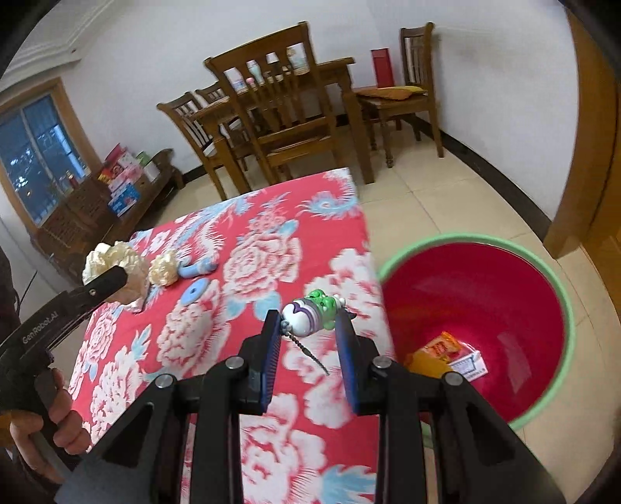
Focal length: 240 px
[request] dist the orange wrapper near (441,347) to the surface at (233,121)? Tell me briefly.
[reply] ~230.9 cm
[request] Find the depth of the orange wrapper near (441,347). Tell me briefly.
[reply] Maybe 36.3 cm.
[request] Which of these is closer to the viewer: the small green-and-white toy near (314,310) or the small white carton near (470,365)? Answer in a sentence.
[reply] The small green-and-white toy is closer to the camera.
